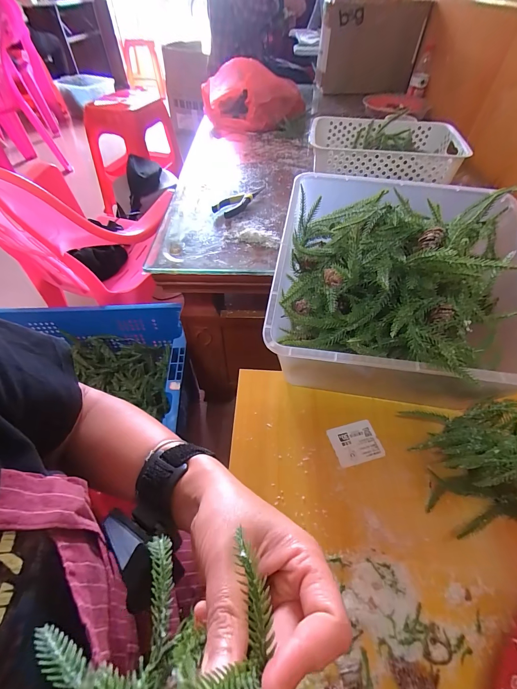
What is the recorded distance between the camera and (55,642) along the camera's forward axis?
0.429ft

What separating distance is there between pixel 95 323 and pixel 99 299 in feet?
0.241

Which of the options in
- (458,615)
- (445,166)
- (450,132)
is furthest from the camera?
(450,132)

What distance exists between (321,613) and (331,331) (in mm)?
254

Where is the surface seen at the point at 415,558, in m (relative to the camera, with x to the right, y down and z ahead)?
(0.156, 0.212, 0.303)

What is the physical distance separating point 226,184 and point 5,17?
1.644 metres

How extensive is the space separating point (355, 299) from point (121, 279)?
91.8cm

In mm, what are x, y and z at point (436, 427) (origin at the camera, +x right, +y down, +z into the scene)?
(225, 105, 386)

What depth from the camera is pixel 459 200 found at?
436 millimetres

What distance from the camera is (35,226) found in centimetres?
60.1

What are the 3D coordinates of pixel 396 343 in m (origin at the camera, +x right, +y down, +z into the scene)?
(0.147, -0.002, 0.324)

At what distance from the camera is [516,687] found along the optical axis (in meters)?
0.216

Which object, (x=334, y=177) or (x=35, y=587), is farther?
(x=334, y=177)

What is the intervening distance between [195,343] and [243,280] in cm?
25.7

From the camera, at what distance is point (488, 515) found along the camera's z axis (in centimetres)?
32.1

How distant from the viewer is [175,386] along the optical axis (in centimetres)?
65.6

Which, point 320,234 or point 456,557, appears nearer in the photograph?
point 456,557

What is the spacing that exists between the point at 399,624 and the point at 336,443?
167 mm

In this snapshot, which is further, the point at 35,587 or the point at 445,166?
the point at 445,166

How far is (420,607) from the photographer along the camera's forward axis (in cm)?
27.9

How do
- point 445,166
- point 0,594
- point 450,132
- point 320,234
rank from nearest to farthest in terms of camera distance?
point 0,594 → point 320,234 → point 445,166 → point 450,132

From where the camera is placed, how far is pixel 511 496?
0.310 metres

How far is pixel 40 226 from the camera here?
60.2 cm
